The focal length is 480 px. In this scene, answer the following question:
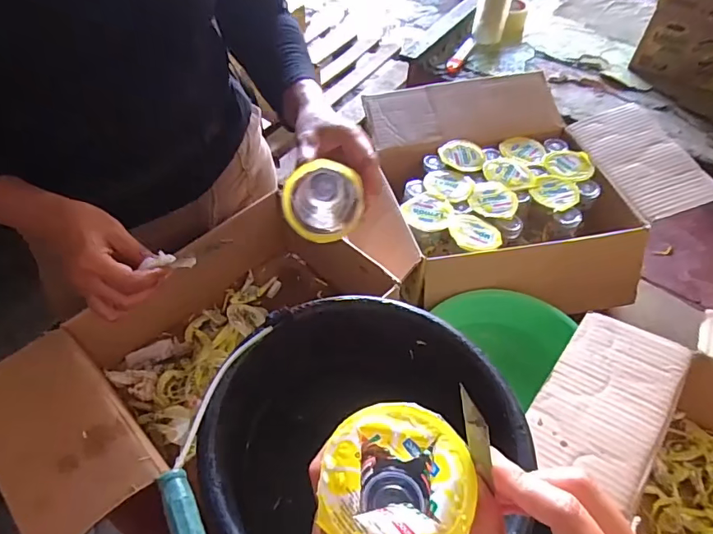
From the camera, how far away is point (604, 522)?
0.196 metres

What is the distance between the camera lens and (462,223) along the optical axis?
0.686m

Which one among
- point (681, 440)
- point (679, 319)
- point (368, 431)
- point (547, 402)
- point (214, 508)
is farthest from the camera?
point (679, 319)

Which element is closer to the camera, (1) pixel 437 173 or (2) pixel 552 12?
(1) pixel 437 173

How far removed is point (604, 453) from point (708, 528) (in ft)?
0.571

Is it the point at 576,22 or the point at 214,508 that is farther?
the point at 576,22

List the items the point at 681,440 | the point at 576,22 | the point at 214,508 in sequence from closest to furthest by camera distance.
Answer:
the point at 214,508 < the point at 681,440 < the point at 576,22

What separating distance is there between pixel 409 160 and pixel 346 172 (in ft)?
1.242

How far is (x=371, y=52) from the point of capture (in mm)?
2559

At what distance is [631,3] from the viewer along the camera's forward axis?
136.8 centimetres

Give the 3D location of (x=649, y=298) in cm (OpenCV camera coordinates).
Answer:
(44.5, 4.9, 74.2)

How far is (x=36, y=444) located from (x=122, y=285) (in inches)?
7.04

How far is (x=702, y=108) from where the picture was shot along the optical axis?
1094mm

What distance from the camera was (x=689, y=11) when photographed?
1.007 meters

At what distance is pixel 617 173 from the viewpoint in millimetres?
755

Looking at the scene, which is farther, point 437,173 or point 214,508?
point 437,173

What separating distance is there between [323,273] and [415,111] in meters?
0.320

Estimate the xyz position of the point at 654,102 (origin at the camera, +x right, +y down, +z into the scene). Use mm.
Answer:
(636, -352, 1061)

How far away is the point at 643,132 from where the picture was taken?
0.778 metres

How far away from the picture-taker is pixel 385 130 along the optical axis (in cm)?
80.6

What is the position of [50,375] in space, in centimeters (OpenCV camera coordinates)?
(-32.1, 11.3, 48.6)

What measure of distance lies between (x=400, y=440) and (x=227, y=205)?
530 mm

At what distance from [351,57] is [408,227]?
2.106 metres
